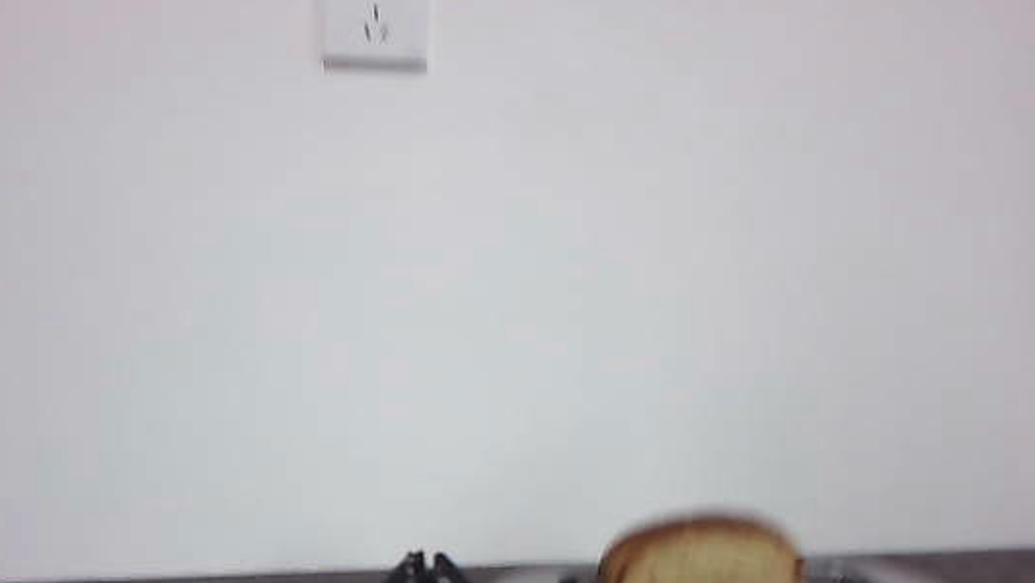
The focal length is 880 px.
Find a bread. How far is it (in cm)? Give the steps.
Pixel: (712, 574)
Endpoints: (600, 582), (802, 570)
Apparent size = √((802 - 600)² + (582 - 570)²) = 202 px
Actual size ≈ 10.3 cm
Depth = focal length · actual size / apparent size = 880 · 10.3 / 202 = 44.9 cm
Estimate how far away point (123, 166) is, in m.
0.747
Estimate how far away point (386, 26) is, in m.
0.750
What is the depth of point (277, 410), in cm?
81.7
